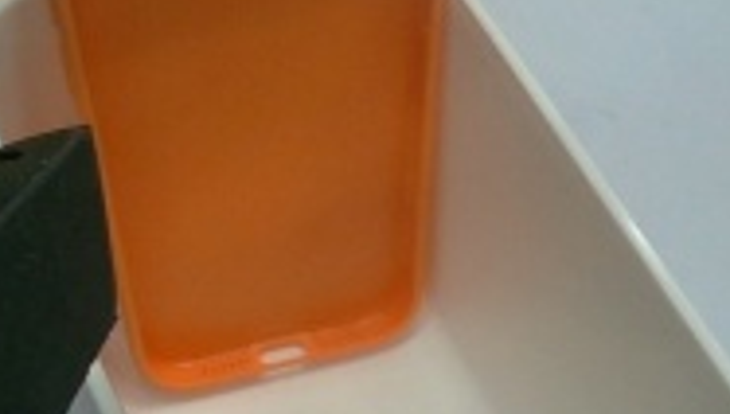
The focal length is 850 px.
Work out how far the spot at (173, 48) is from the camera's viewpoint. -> Looks like 17.0 cm.
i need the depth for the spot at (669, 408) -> Approximately 15.5 cm.
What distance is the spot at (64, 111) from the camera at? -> Estimated at 17.7 cm.
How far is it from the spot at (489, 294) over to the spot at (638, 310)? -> Best guess: 5.2 cm.
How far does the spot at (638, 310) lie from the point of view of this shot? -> About 15.4 cm.
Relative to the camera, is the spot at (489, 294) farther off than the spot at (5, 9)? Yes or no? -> Yes.
